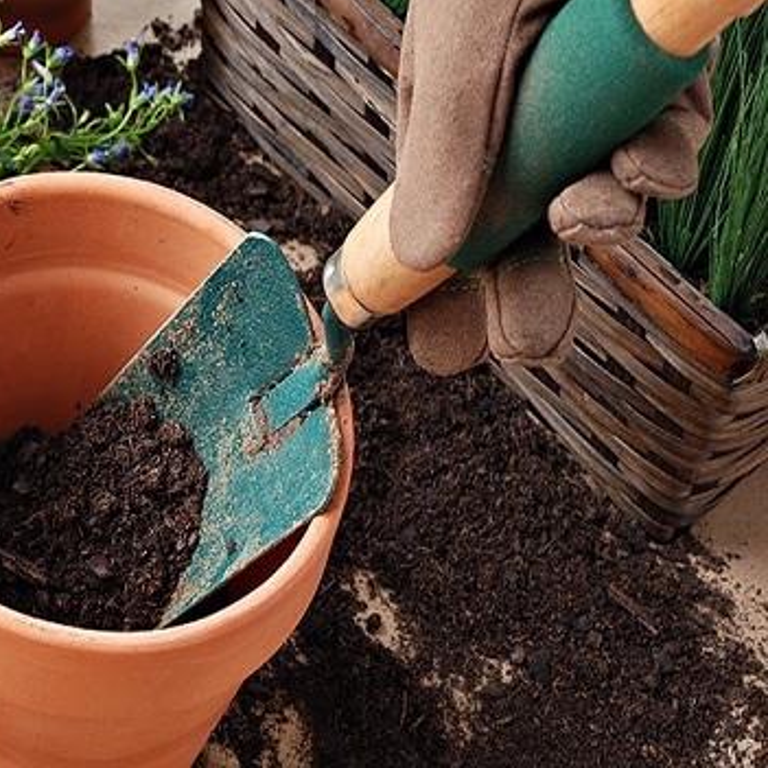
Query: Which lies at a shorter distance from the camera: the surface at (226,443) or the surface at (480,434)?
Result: surface at (226,443)
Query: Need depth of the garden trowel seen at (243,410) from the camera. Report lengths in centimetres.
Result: 82
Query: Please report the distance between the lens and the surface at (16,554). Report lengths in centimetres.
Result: 82
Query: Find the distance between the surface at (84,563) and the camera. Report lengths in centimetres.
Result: 82
